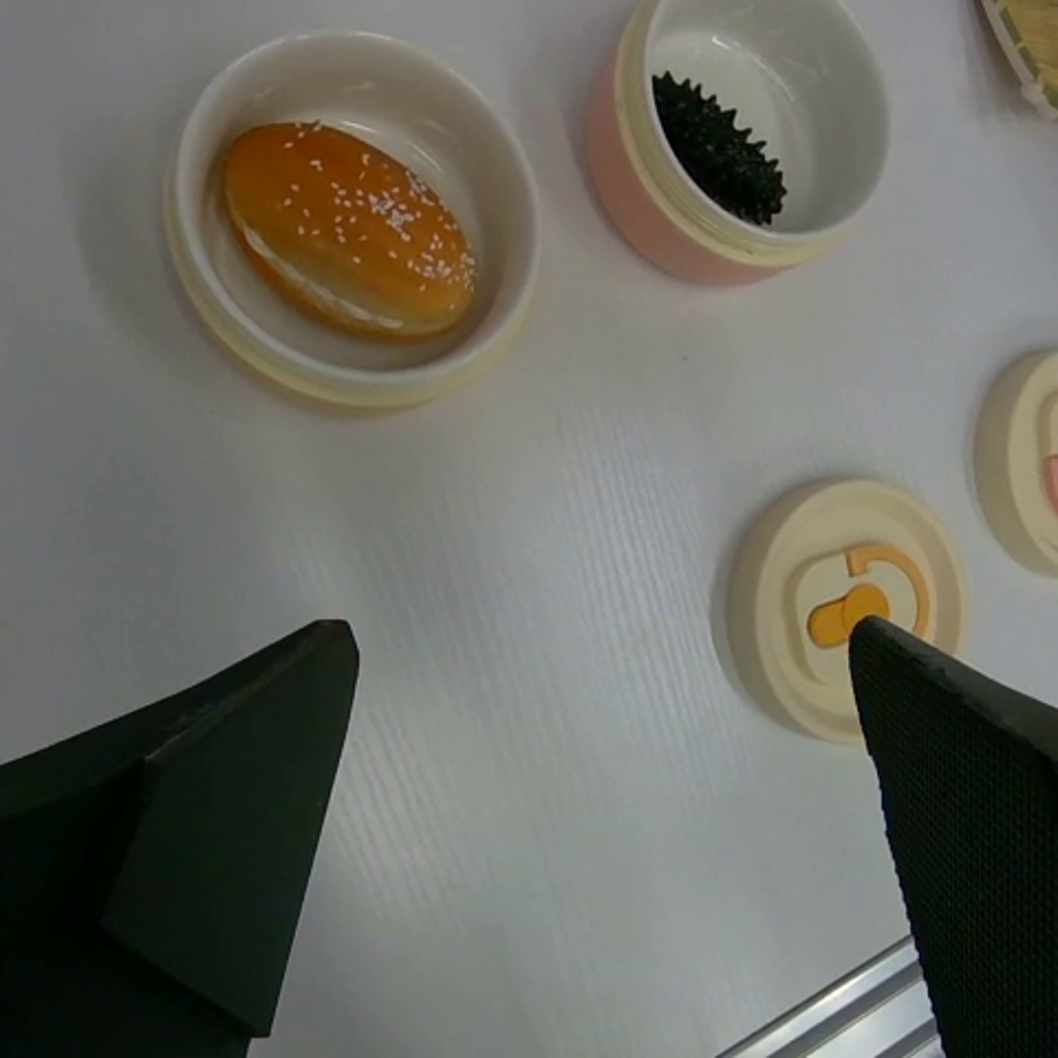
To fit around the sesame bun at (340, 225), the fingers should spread 0.052 meters.
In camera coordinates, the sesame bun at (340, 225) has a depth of 0.250 meters.
